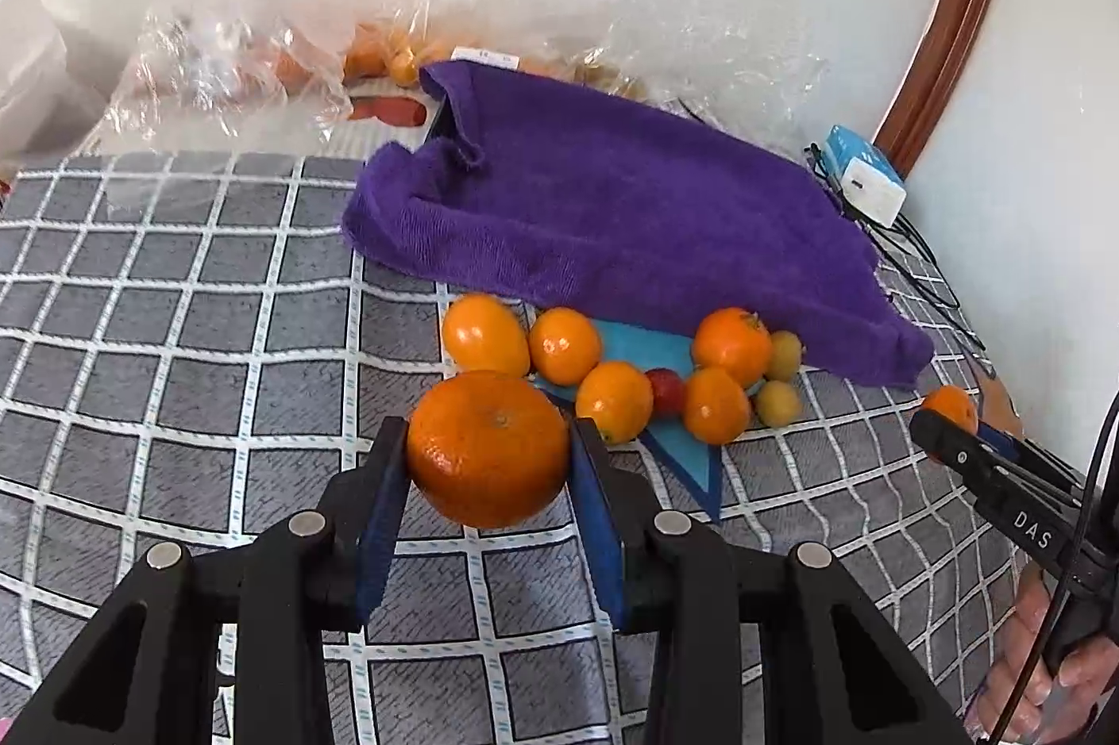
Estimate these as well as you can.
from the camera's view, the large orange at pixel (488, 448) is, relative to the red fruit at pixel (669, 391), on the left.
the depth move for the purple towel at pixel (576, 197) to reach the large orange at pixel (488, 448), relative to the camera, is closer
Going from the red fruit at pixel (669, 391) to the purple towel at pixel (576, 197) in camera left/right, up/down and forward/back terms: 23mm left, 107mm up and 101mm forward.
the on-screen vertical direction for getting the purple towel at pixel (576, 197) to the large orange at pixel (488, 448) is down
